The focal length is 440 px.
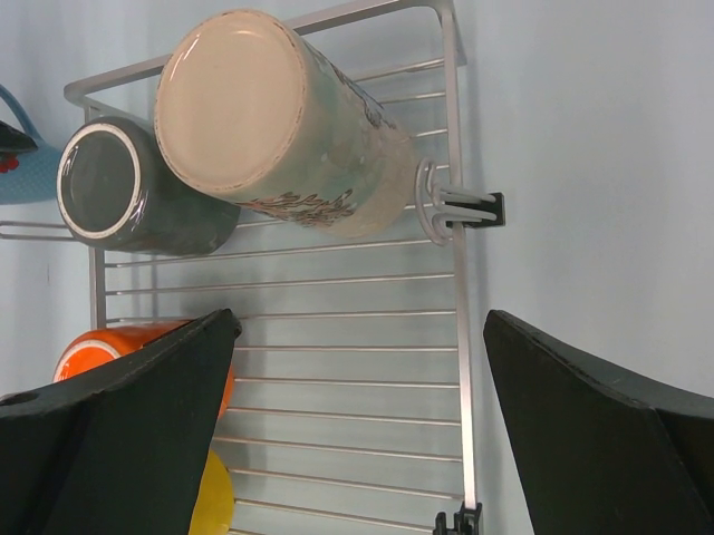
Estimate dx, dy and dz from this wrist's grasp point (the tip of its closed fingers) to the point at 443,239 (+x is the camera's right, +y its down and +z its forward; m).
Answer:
(0.040, -0.032, 0.061)

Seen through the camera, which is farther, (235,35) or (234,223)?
(234,223)

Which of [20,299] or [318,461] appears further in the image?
[20,299]

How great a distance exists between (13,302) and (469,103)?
0.518 metres

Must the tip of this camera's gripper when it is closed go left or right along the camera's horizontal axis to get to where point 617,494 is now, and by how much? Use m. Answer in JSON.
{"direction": "right", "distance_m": 0.044}

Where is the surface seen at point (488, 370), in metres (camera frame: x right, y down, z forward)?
(0.089, 0.071, 0.307)

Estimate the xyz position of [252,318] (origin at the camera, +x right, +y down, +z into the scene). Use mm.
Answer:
(-93, 41, 371)

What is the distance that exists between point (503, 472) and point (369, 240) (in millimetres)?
192

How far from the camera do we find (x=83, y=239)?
0.884ft

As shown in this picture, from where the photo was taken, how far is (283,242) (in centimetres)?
36.3

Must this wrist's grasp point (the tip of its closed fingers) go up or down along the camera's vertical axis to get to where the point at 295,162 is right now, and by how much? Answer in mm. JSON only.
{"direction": "up", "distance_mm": 59}

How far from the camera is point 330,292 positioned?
1.143 feet

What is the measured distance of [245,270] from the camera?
376 mm

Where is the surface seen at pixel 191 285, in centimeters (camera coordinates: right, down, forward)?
(-15.5, 1.4, 39.6)

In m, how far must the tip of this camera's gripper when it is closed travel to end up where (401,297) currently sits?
0.182

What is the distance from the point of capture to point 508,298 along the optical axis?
11.95 inches

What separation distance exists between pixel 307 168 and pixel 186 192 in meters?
0.136

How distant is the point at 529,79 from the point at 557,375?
27.1 centimetres

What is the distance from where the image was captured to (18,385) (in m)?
0.475

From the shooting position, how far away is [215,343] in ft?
0.440

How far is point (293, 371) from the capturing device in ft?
1.177

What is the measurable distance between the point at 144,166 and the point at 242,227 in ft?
0.415

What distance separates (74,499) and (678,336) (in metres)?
0.315

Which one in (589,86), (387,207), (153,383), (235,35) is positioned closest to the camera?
(153,383)

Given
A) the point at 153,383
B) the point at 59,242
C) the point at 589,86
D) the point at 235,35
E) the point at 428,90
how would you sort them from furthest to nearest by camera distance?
the point at 59,242 → the point at 428,90 → the point at 589,86 → the point at 235,35 → the point at 153,383

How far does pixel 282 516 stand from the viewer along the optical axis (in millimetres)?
360
